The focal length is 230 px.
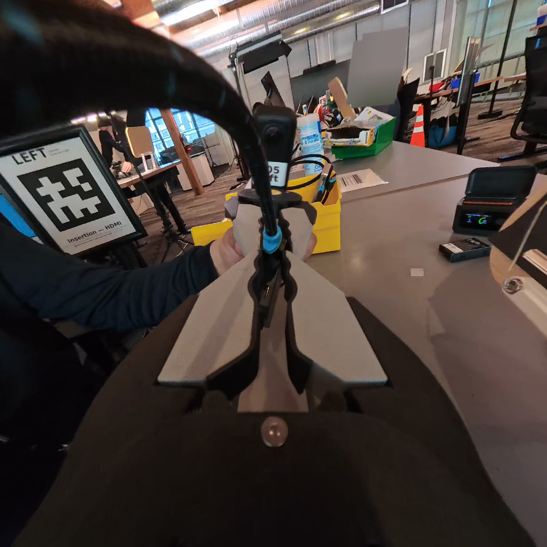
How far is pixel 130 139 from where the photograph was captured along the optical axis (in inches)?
78.52

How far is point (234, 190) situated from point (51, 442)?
4838 mm

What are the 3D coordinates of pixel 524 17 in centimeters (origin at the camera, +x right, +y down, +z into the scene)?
(452.2, -461.4, 413.7)

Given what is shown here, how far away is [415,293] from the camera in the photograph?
0.997 ft

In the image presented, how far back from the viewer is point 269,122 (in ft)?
0.736

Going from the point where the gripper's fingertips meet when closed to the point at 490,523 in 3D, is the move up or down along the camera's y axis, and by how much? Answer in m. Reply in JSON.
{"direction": "down", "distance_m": 0.058}

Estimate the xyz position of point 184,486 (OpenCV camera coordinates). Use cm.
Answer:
(-1.6, 3.9, 4.2)

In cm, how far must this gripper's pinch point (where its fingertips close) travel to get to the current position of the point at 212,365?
9.6

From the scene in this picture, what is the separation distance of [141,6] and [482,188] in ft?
19.288

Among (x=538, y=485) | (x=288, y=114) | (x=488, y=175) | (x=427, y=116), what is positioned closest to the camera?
(x=538, y=485)

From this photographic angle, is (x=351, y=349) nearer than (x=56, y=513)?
No

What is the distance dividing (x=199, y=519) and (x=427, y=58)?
469.4 cm

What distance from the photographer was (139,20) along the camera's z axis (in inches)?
158.36

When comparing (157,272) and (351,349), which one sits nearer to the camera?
(351,349)

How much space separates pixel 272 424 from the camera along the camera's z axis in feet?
0.170

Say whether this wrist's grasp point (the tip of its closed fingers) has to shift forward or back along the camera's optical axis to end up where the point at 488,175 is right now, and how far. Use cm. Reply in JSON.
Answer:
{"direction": "forward", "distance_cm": 21.1}

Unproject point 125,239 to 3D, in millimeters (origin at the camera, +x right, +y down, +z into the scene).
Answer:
(-456, -106, 705)

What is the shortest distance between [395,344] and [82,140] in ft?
2.686

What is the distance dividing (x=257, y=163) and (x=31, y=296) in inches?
18.13

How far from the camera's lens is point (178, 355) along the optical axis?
7.0 cm

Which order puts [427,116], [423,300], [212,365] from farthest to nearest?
[427,116], [423,300], [212,365]

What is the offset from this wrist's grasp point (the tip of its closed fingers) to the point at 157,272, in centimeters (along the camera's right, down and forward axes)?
(-19.4, 1.3, 23.3)

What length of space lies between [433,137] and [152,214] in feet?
16.873

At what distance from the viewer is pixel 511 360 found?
0.211 metres

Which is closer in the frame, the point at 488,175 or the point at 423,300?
the point at 423,300

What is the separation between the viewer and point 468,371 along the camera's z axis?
212 millimetres

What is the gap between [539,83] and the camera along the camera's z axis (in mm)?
1670
